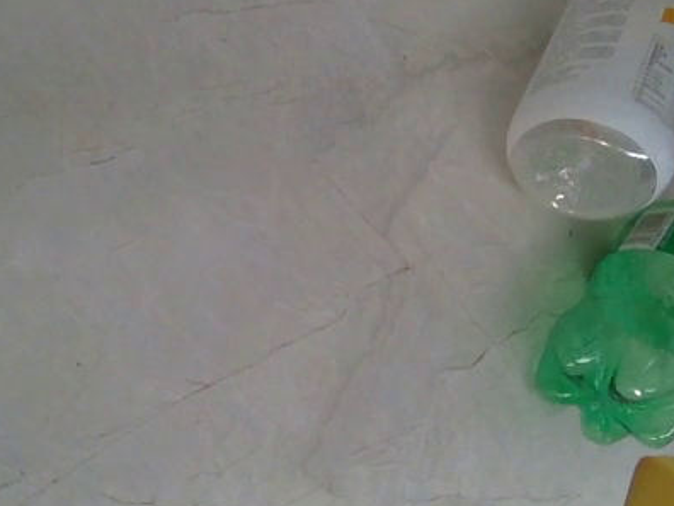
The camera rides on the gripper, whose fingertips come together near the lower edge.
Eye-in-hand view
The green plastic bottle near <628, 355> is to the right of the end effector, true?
Yes
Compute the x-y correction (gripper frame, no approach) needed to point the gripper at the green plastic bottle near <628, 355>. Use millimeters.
Right 133 millimeters, down 80 millimeters
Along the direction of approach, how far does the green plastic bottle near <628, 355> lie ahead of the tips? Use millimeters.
144 millimeters
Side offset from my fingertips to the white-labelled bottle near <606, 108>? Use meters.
Right 0.120 meters
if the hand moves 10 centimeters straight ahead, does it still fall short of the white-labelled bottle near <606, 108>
Yes
